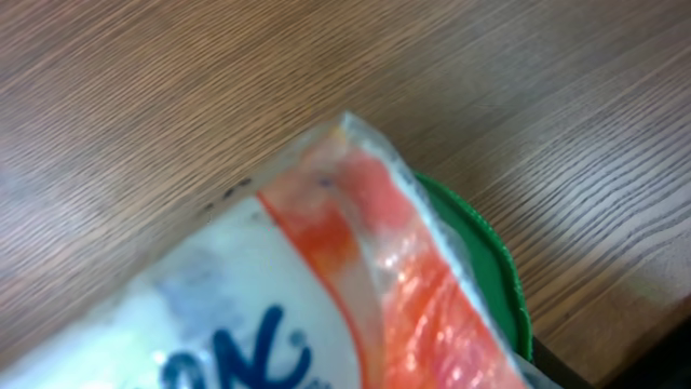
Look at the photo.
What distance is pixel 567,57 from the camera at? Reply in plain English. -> The camera is separated from pixel 567,57 by 0.267 metres.
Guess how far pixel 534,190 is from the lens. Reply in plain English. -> From the lens, pixel 534,190 is about 0.279 metres away.
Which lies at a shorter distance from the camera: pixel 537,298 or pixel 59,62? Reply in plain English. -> When pixel 537,298 and pixel 59,62 are compared by distance to the camera, the closer is pixel 59,62.
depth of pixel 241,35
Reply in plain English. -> The scene depth at pixel 241,35 is 0.222 metres.
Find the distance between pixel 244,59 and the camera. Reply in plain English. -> Along the camera's viewing axis, pixel 244,59 is 0.226 metres out.
